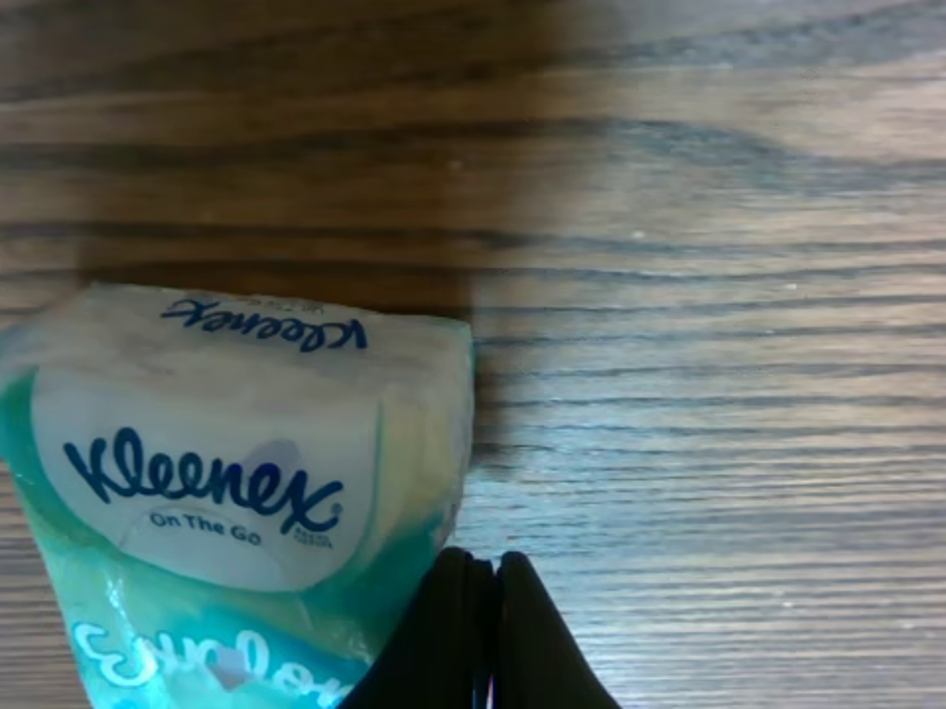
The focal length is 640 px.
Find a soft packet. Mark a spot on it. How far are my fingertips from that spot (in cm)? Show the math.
Where the fingertips would meet: at (476, 582), depth ≈ 9.5 cm
Soft packet: at (229, 432), depth ≈ 7.1 cm
Forward = object depth - fingertip depth = 7.1 - 9.5 = -2.4 cm
Right of the fingertips ≈ -2.7 cm
Down from the fingertips ≈ -2.5 cm
Straight-line distance = √(forward² + right² + down²) = √((-2.4)² + (-2.7)² + (-2.5)²) = 4.4 cm
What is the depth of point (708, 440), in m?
0.103
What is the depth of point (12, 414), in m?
0.073
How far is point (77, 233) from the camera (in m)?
0.085
